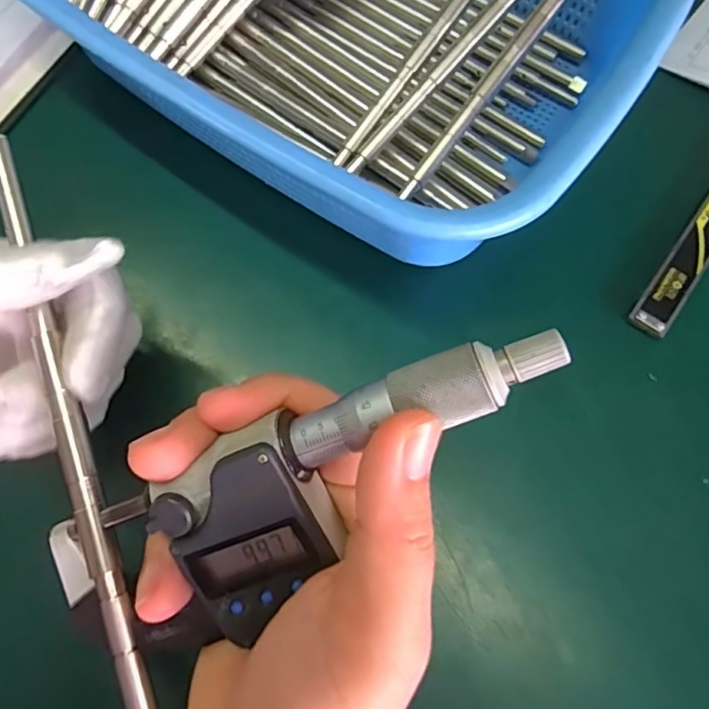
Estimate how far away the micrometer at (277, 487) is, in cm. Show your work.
Edges: (81, 619), (571, 358)
True size ~ 15.6 cm
Size in the image = sqrt((571 - 81)**2 + (619 - 358)**2) = 555 px
Focal length ~ 570 px
Depth = focal length * true size / size in the image = 570 * 15.6 / 555 = 16.0 cm
